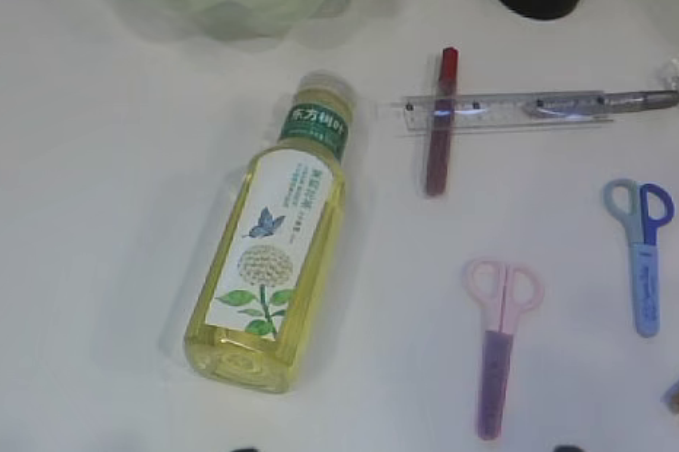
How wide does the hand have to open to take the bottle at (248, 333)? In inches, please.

2.3

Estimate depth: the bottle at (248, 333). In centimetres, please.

36.4

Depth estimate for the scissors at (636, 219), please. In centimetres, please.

51.4

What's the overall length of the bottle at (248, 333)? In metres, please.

0.206

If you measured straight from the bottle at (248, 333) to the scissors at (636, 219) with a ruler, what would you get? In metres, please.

0.299

